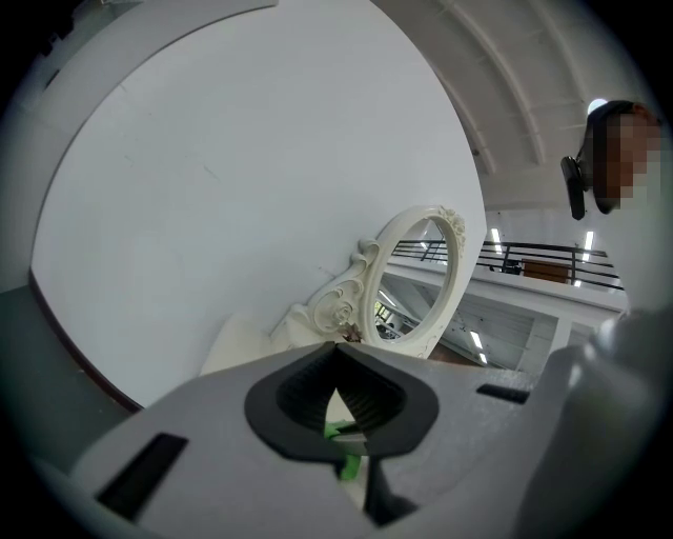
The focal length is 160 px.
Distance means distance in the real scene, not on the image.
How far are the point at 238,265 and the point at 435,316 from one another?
0.849 metres

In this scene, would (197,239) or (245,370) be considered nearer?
(245,370)

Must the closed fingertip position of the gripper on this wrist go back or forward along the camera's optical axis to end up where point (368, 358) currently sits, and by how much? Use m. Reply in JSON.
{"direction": "back", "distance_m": 0.027}

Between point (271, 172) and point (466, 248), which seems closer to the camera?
point (271, 172)

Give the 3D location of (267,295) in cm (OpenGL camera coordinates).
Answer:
(-19.0, -7.6, -41.1)

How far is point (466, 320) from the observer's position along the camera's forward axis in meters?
3.767

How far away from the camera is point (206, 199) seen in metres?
0.315

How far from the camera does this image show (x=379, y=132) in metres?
0.462

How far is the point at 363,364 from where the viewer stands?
7.8 centimetres

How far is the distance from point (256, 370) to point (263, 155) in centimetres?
47.7

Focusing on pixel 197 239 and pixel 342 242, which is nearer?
pixel 197 239

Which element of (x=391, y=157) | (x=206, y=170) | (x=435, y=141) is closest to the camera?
(x=206, y=170)

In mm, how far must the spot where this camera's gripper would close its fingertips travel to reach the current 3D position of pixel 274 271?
351

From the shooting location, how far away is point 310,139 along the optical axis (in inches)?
15.22

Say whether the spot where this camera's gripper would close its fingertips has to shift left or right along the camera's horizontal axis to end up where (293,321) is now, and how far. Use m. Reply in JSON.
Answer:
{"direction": "left", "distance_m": 0.125}

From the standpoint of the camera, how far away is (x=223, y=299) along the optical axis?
363 mm

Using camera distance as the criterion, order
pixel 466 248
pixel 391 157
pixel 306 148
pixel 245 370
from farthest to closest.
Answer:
pixel 466 248 → pixel 391 157 → pixel 306 148 → pixel 245 370

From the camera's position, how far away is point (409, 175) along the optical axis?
0.541 meters

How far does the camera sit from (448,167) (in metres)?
0.645

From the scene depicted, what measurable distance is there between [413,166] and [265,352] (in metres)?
0.806

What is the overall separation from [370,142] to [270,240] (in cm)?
46.5

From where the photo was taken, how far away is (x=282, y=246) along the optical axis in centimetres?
41.0

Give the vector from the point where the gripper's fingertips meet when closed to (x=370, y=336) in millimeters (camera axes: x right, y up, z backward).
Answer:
(108, -182, -402)

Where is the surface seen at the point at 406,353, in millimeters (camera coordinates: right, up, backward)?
(309, -381, -623)

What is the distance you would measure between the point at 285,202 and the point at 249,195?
3.74 inches

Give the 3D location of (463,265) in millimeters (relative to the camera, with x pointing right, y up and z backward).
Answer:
(659, 9, -701)

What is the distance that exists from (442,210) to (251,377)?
76.5 cm
